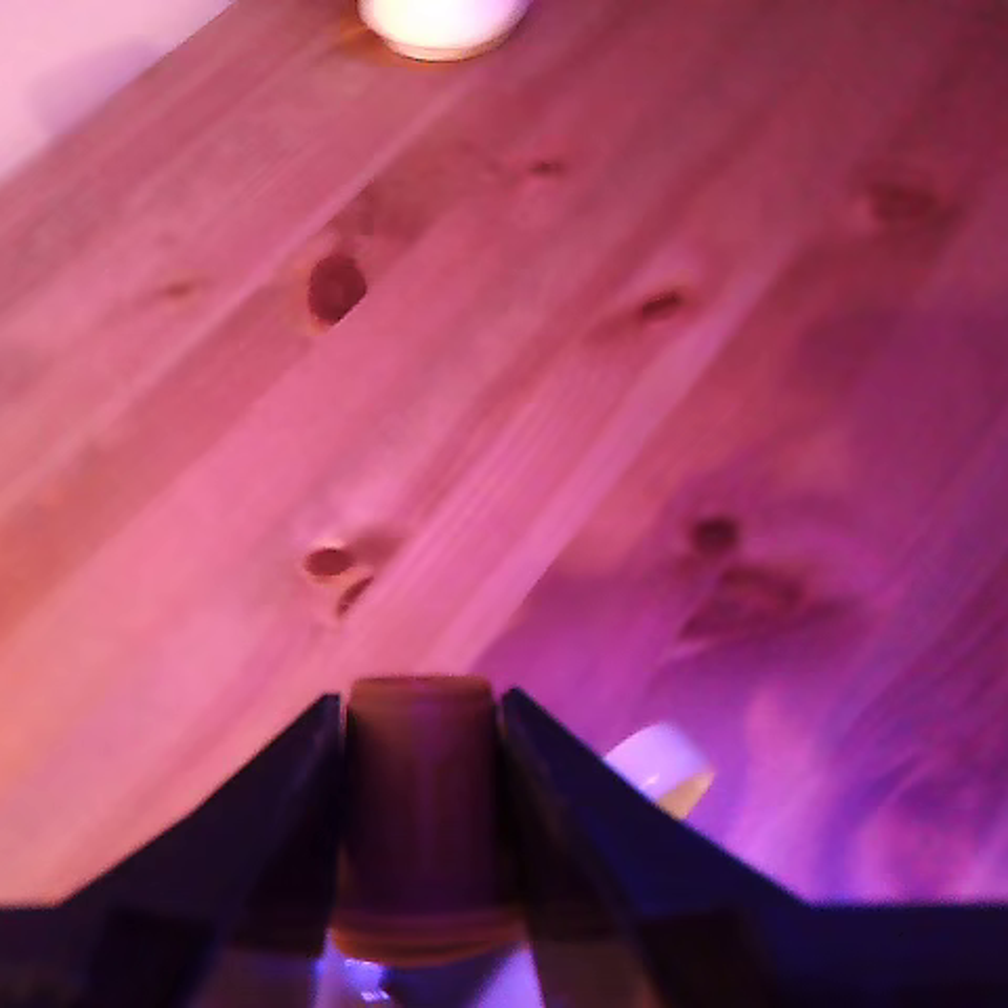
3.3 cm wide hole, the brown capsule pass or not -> yes
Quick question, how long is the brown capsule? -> roughly 3 cm
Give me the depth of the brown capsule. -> roughly 11 cm
